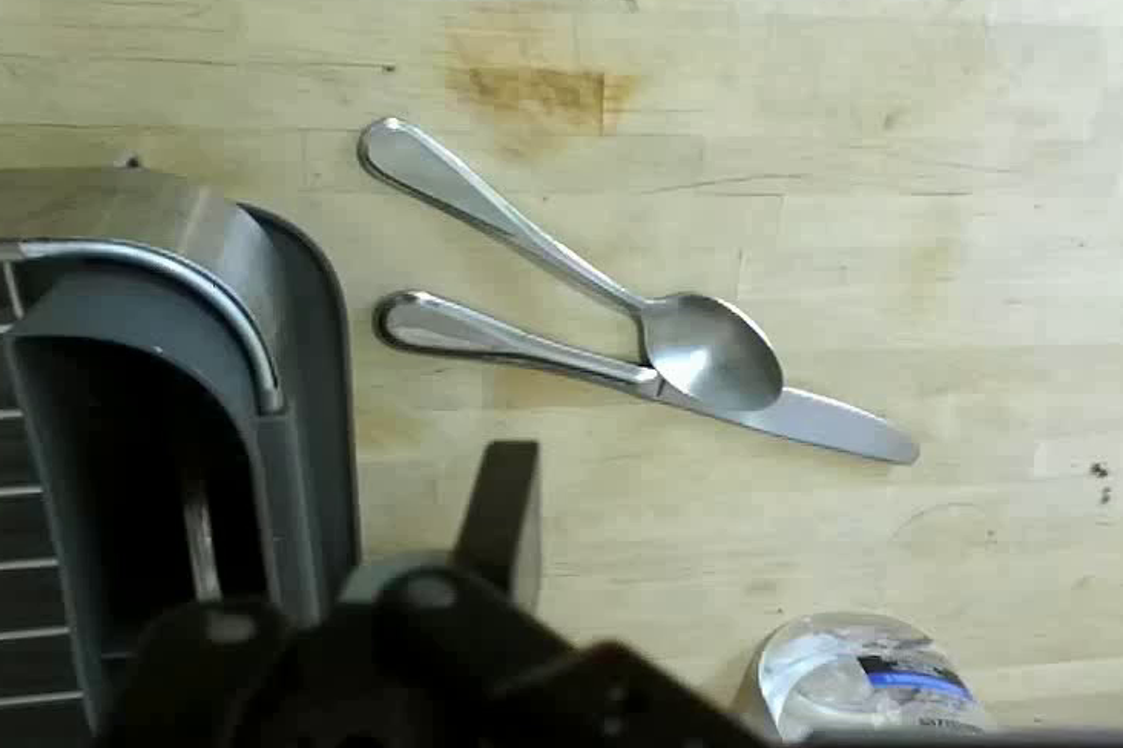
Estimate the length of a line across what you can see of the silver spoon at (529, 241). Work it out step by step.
True size: about 20.2 cm
Endpoints: (359, 140), (780, 392)
Apparent size = sqrt((780 - 359)^2 + (392 - 140)^2) = 491 px
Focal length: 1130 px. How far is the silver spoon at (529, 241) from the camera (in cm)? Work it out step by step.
Depth = focal length * true size / apparent size = 1130 * 20.2 / 491 = 46.5 cm
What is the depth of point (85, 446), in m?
0.300
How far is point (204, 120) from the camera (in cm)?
39.6
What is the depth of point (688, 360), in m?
0.471
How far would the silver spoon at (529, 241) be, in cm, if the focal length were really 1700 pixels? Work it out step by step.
Depth = focal length * true size / apparent size = 1700 * 20.2 / 491 = 69.9 cm
